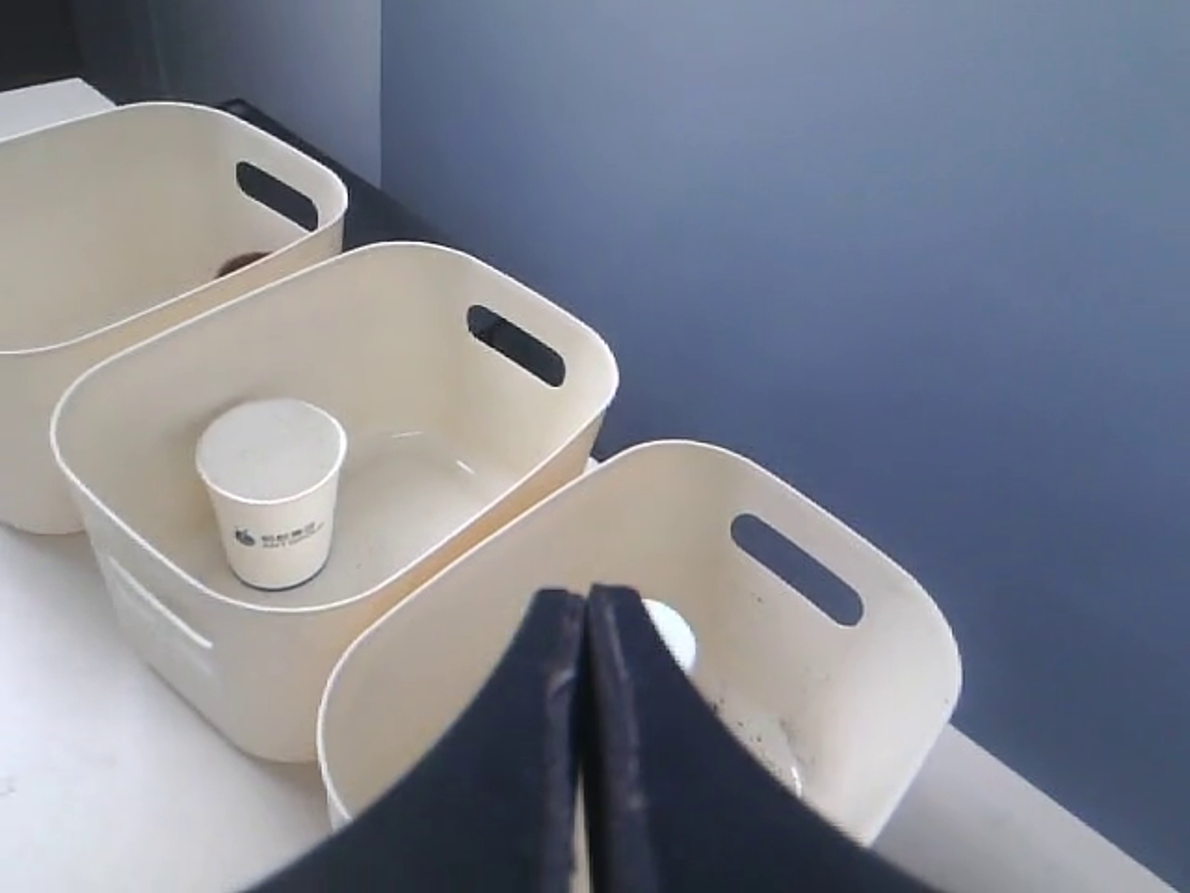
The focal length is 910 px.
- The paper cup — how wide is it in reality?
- About 6.2 cm
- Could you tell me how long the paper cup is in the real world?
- About 10.3 cm
